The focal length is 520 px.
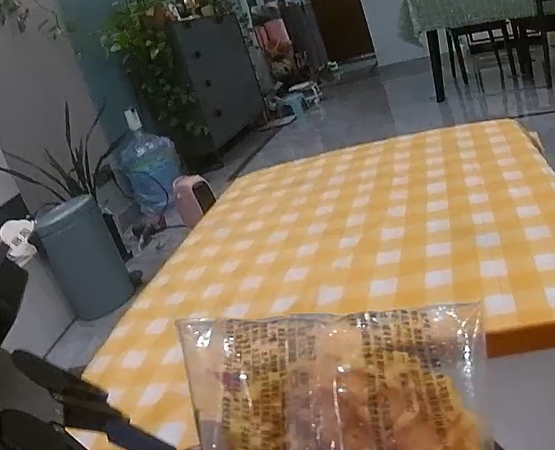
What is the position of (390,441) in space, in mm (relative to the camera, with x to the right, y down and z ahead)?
(25, 49, 111)

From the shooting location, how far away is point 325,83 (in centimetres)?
501.9

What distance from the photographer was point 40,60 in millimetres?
2271

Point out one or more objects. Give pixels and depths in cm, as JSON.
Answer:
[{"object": "fragile chips bag", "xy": [340, 434], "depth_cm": 11.3}]

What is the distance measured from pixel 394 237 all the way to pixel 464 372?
502mm

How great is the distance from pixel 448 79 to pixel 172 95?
1965 mm

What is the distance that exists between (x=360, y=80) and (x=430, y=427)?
192.80 inches

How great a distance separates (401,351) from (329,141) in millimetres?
2944

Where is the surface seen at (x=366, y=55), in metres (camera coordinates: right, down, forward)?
(0.860, -1.789, 5.211)

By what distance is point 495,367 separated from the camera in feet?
0.731

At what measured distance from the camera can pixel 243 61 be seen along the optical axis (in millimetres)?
3881

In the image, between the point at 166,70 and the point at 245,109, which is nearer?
the point at 166,70

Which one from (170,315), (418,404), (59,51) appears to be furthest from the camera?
(59,51)

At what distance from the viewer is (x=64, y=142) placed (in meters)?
2.311

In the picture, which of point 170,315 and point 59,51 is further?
point 59,51

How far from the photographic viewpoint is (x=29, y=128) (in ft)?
7.044

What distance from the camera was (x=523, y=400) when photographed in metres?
0.225

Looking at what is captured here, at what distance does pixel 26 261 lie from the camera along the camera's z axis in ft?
5.564
